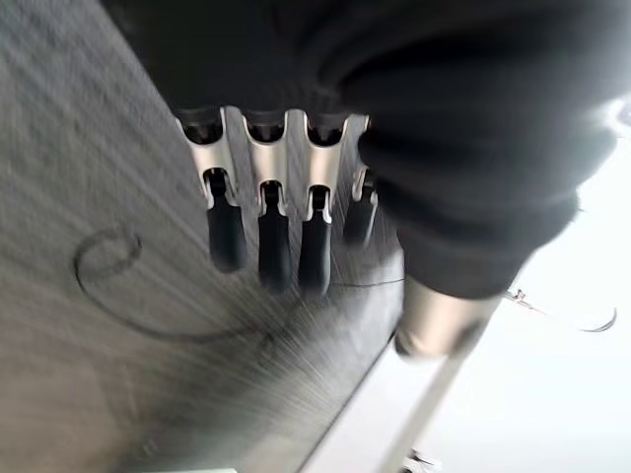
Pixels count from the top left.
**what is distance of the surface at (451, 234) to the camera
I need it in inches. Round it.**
3 inches

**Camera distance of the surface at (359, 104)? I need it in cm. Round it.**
6 centimetres

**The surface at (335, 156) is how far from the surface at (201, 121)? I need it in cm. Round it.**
6 centimetres

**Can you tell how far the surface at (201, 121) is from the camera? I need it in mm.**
100 millimetres

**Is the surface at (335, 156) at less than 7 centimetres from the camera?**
no

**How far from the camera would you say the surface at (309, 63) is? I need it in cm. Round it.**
6 centimetres

